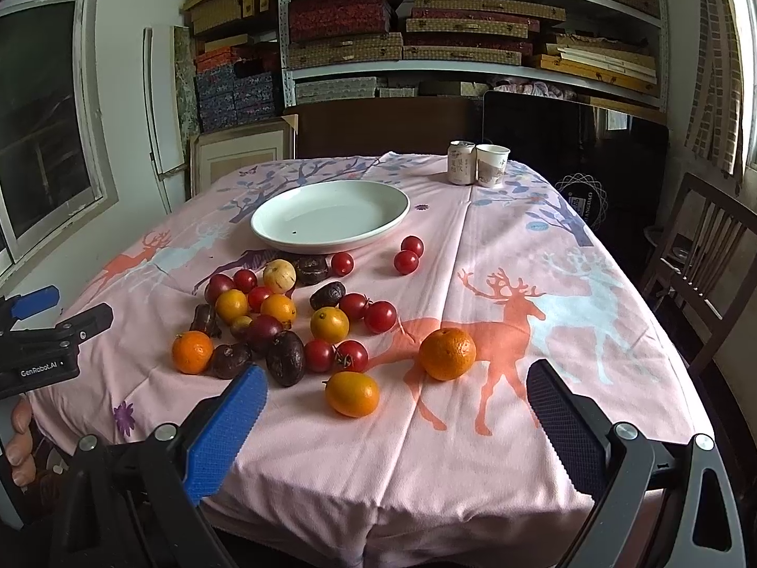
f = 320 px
1. With only the camera's flash lighting them and equally reflective surfaces, which should I tell someone will look dimmer, the smaller orange fruit at pixel 232,305 or the can at pixel 462,151?
1: the can 2: the smaller orange fruit
1
2. A card covers exactly one half of the image, right or left. Which half must it be if the smaller orange fruit at pixel 232,305 is hidden?
1: right 2: left
2
3. Which direction, left or right, would the small orange fruit at pixel 447,352 need to go to end up on the other side of the smaller orange fruit at pixel 232,305 as seen by the camera?
1: left 2: right
1
4. Adding atmospheric haze in post, where far objects fade toward gray, which of the small orange fruit at pixel 447,352 or the paper cup at pixel 491,156 would fade more toward gray?
1: the small orange fruit 2: the paper cup
2
